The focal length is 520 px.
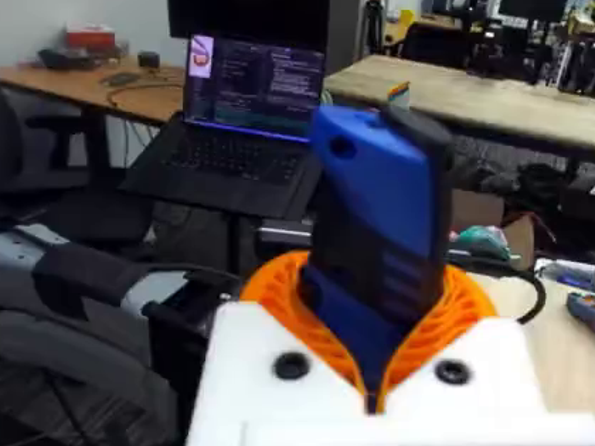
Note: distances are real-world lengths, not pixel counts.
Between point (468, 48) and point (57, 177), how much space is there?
3094 millimetres

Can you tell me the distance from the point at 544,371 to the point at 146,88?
5.564 feet

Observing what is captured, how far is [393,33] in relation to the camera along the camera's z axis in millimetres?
4030

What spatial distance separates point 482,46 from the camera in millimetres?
2497

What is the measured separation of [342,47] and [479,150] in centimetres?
125.8

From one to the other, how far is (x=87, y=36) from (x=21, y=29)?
0.699 feet

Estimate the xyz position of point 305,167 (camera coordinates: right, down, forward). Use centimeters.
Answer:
(1.8, -11.4, 107.2)

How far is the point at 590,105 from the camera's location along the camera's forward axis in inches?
88.53

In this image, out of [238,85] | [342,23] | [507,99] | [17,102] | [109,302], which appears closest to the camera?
[109,302]

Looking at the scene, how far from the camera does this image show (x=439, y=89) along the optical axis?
2.26 metres

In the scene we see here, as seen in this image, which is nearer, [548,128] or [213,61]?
[213,61]

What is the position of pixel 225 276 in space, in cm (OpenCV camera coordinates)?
(-5.6, 4.3, 42.5)

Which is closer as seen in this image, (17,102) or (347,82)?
(17,102)

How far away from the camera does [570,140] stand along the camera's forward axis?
70.98 inches

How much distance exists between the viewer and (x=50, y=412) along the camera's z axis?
159.6cm

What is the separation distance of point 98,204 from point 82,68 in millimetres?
696

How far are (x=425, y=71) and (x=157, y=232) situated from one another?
151.1 centimetres

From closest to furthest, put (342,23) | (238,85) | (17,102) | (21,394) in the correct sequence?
(238,85)
(21,394)
(17,102)
(342,23)

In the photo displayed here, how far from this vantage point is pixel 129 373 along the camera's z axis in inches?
16.86

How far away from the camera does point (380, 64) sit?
2646 mm

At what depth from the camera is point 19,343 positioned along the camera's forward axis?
475 millimetres

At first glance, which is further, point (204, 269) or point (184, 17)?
point (184, 17)

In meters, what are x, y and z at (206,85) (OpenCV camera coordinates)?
(-0.194, -0.298, 1.154)
